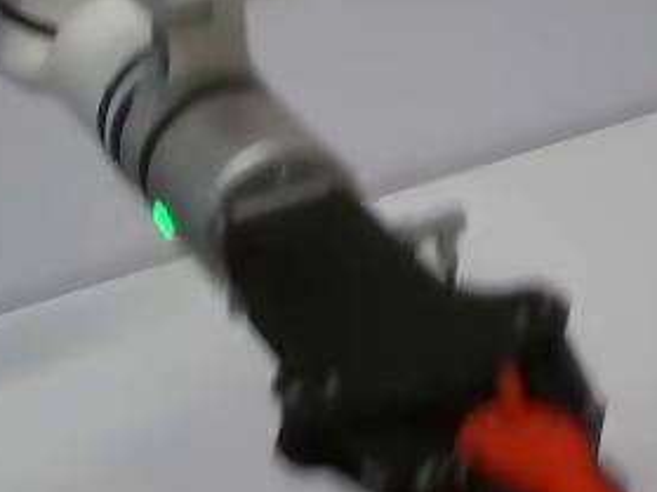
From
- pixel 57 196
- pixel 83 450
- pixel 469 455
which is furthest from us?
pixel 57 196

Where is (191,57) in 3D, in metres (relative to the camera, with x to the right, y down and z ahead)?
(-0.048, -0.066, 0.502)

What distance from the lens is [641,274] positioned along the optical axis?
0.733 m

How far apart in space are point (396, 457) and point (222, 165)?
12.0 cm

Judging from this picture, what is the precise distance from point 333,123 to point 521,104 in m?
0.123

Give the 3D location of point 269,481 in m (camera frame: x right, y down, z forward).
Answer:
(-0.026, 0.106, 0.635)

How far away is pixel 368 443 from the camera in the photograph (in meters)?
0.430

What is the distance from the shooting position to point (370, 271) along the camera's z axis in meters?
0.455

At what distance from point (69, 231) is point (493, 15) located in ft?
0.964

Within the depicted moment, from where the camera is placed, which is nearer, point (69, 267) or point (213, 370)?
point (213, 370)

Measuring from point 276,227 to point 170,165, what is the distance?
0.053 meters

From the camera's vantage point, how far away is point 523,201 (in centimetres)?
85.5

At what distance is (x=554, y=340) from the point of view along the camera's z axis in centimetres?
44.4

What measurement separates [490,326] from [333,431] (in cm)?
5.9

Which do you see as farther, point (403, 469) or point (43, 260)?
point (43, 260)

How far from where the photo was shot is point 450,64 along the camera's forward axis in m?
0.894

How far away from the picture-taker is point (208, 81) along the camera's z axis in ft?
1.659

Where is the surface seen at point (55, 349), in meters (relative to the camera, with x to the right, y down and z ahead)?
(-0.158, 0.060, 0.817)

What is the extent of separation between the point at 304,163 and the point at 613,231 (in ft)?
1.137

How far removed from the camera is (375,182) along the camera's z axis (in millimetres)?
914

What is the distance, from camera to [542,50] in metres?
0.904

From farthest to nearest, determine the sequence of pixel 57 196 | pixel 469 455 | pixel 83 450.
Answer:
pixel 57 196, pixel 83 450, pixel 469 455

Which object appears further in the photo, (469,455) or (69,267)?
(69,267)
